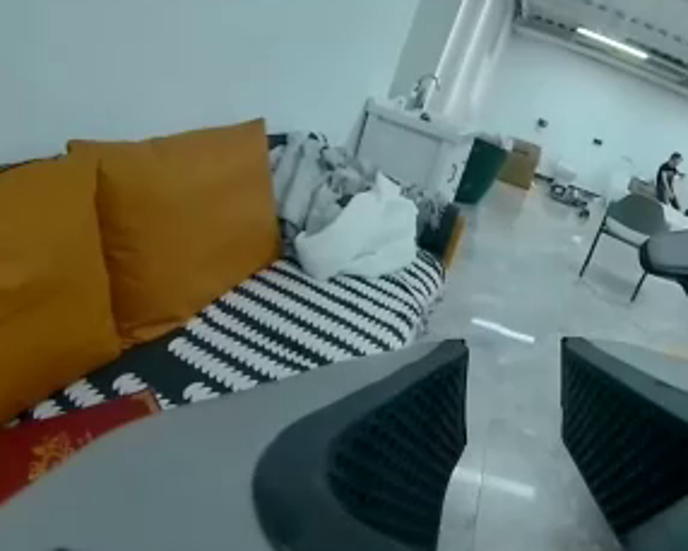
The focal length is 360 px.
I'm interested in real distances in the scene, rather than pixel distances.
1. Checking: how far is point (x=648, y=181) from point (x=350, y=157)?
about 4.49 m
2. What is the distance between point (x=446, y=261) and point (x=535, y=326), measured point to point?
about 0.72 m
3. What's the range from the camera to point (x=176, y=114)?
about 0.87 m
